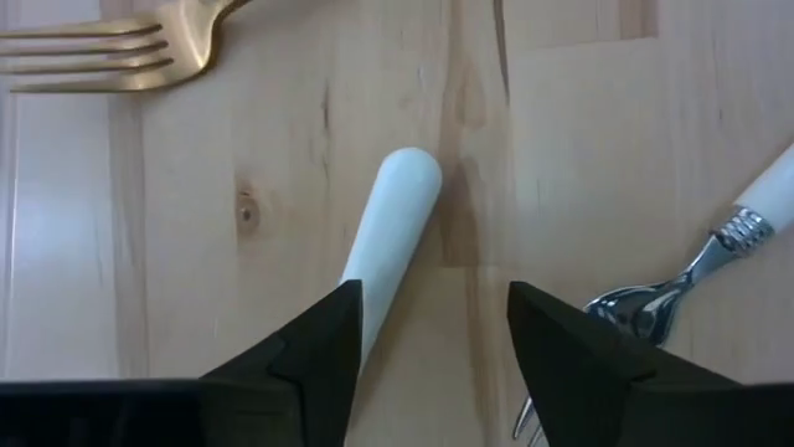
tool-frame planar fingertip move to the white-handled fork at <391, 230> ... Left: 1.3 cm, up: 1.6 cm
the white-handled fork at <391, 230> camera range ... 11.3 cm
